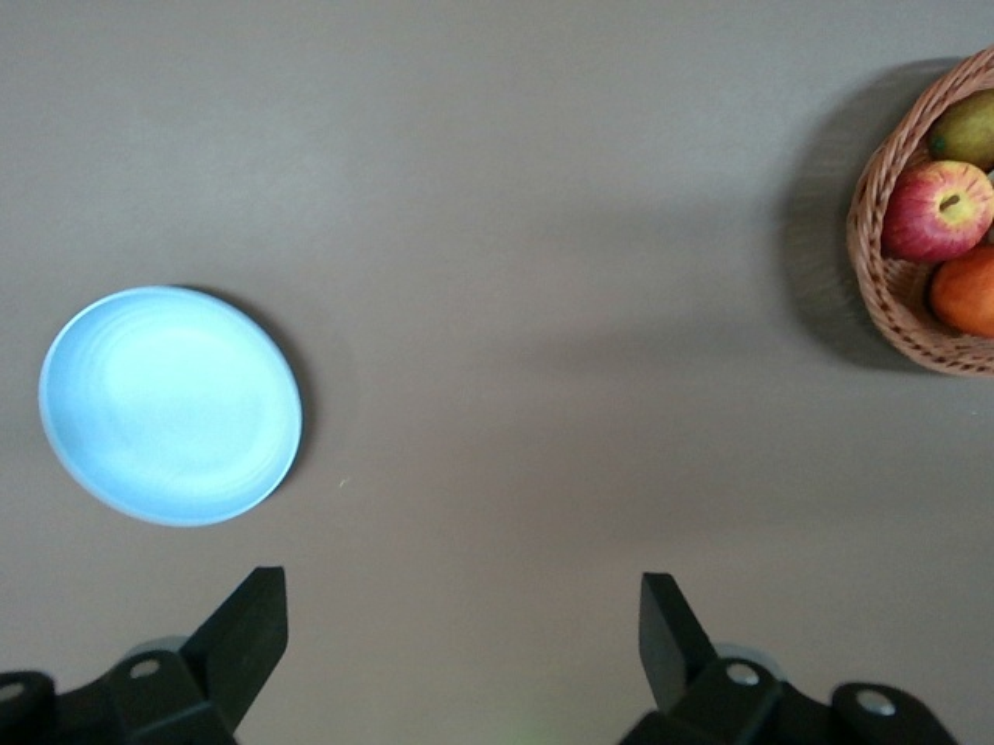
- Is the apple located at (935, 210) to the left of the robot's fingers?
A. Yes B. No
- B
- Which way do you shift the gripper sideways to widen the gap between it and the blue plate located at (173, 404)?
A. right B. left
- A
- If we drive the gripper forward 0.4m, do the fingertips stop short of the point where they'd be even with the blue plate located at (173, 404)?
A. Yes B. No
- B
- In the displayed image, does the apple located at (935, 210) lie down or up relative to the blue plate located at (173, 404)?
A. up B. down
- A
